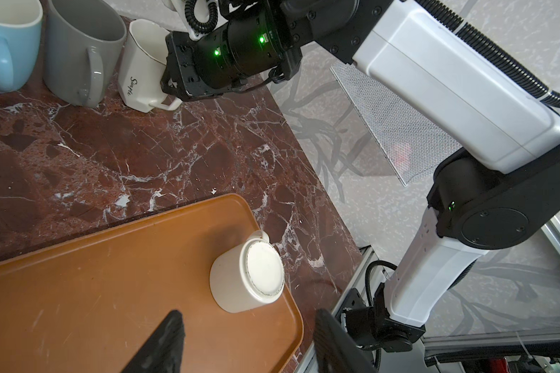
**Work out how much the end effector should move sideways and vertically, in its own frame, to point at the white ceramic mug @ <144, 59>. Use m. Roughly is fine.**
left by 0.14 metres, up by 0.09 metres

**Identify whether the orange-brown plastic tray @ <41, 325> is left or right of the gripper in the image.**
left

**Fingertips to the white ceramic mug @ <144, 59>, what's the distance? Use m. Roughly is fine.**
0.35 metres

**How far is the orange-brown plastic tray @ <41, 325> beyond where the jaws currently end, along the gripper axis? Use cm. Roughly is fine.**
9 centimetres

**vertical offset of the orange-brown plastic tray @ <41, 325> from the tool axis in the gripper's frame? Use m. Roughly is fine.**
down by 0.13 metres

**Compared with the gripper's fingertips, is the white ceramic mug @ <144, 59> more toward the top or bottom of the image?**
top

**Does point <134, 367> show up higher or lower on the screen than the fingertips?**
lower

